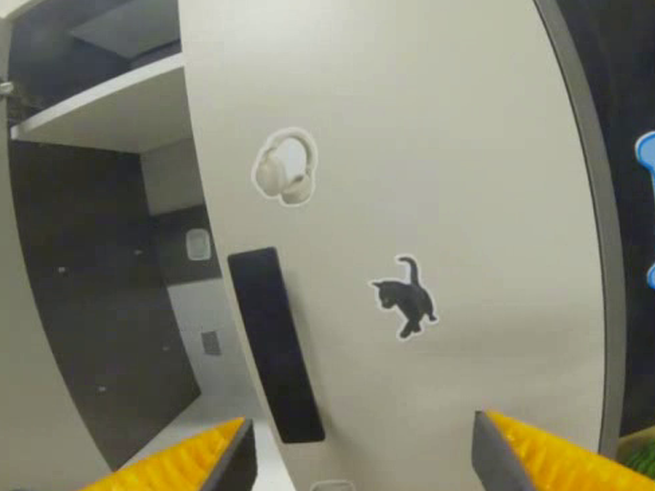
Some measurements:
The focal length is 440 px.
| the spot at pixel (636, 228) or the spot at pixel (126, 79) nearer camera | spot at pixel (126, 79) |
| camera range to the spot at pixel (549, 62) (centimetres) | 17.8 |
| foreground pick, the spot at pixel (636, 90) vs the spot at pixel (369, 242) | spot at pixel (369, 242) |
| estimated 3D distance, the spot at pixel (549, 62) to the spot at pixel (207, 354) (centimetres) | 59.8 |
| true distance the spot at pixel (636, 228) to the spot at pixel (458, 227) (centimetres) | 57.0 |
| the spot at pixel (207, 354) depth (from camera) (centimetres) | 61.1 |
